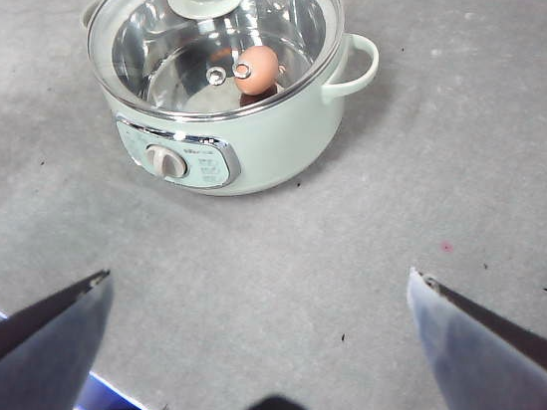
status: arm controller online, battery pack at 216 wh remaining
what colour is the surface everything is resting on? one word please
grey
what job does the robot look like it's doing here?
it seems to be something to do with cooking an egg in the electric pot.
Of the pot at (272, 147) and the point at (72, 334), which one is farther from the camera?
I think the pot at (272, 147).
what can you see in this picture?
a pale green electric cooker with a clear lid sits on a grey surface with a brown egg showing inside its metal bowl, and two gripper fingers poke in from the bottom corners.
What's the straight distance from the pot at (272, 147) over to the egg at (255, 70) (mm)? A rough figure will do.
approx 82 mm
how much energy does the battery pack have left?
the battery pack has 216 wh remaining.
